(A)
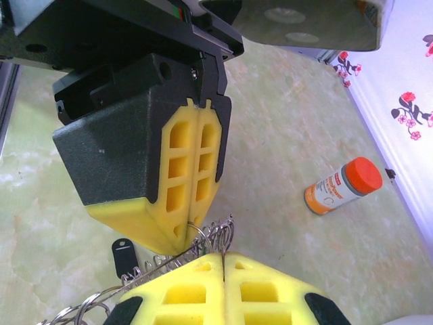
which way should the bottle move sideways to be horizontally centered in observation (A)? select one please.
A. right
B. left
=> B
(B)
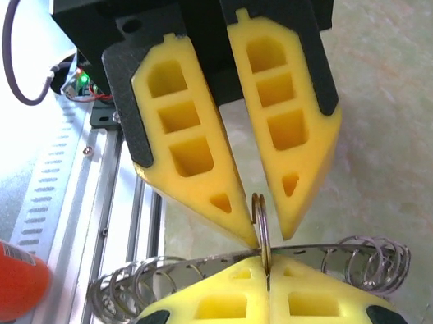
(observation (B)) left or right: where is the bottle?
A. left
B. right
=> A
